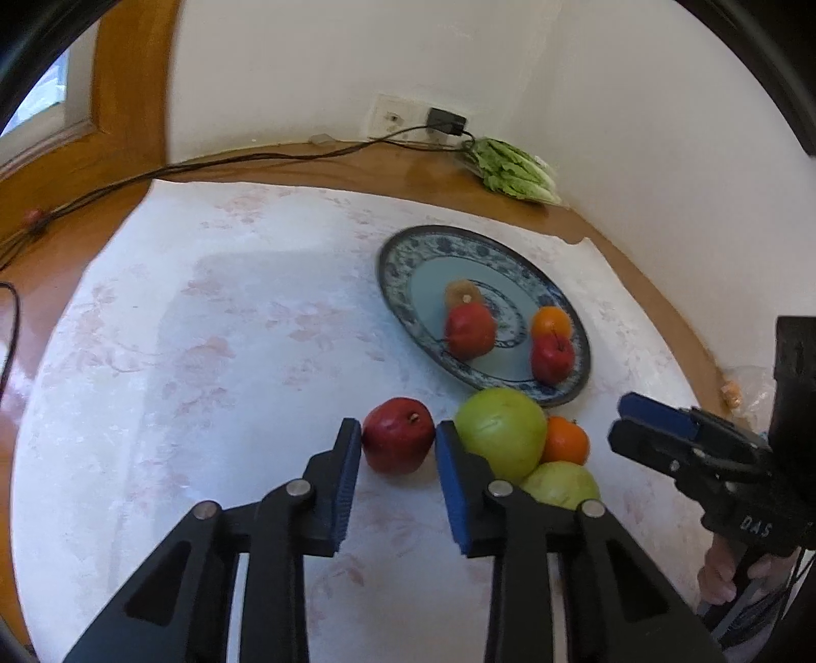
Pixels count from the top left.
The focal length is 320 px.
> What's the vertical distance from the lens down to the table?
~13.5 cm
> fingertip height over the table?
~1.7 cm
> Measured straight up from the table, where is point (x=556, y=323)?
~3.0 cm
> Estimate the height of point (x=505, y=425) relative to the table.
~3.9 cm
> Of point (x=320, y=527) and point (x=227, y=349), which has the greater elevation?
point (x=320, y=527)
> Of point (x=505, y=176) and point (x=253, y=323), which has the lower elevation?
point (x=253, y=323)
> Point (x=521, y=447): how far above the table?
~3.6 cm
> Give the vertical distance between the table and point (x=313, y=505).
~4.9 cm
